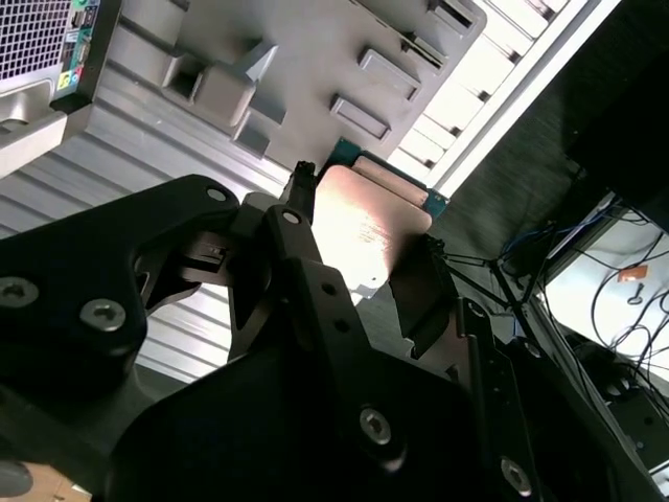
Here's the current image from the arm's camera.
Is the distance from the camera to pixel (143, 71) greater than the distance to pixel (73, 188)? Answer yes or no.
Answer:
no
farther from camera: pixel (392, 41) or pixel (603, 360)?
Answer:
pixel (603, 360)
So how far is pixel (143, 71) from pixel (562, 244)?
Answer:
~117.0 centimetres
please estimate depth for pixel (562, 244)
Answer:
~118.3 centimetres
